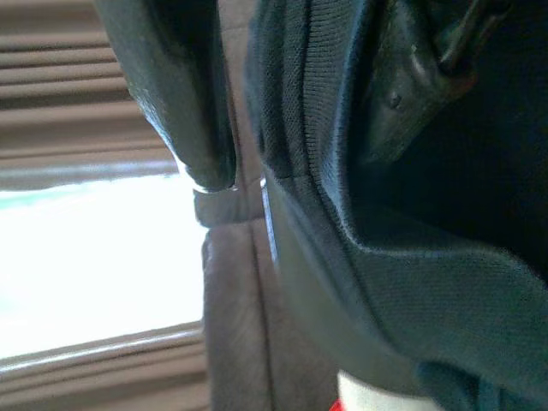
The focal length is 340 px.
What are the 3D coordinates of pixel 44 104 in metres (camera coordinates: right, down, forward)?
(-0.725, -0.330, 1.051)

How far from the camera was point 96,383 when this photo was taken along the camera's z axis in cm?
104.8

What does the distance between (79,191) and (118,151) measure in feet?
0.679

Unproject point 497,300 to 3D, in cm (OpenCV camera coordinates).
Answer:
(4.9, 2.0, 7.4)

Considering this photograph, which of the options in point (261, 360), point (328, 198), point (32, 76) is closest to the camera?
point (328, 198)

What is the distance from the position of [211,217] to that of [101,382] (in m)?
0.648

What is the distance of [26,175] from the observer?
3.412 feet

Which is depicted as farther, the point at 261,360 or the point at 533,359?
the point at 261,360

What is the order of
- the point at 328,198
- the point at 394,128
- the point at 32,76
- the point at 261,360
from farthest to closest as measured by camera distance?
the point at 32,76 > the point at 261,360 > the point at 328,198 > the point at 394,128

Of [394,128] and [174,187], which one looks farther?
[174,187]

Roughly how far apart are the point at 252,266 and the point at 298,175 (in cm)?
80.9

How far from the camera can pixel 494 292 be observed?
73 mm

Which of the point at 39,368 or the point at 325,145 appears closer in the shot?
the point at 325,145

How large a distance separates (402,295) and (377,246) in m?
0.026

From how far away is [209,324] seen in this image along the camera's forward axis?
0.896m

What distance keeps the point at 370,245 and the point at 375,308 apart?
3.3 cm

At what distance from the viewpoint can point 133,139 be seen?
1.094 metres

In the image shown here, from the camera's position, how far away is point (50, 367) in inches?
40.33

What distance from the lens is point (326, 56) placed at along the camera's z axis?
0.222ft

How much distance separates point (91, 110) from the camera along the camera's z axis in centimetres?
106.7

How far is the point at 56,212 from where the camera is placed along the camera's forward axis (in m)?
1.131

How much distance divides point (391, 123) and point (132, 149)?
3.802 ft

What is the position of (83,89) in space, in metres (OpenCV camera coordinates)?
(-0.612, -0.384, 1.069)
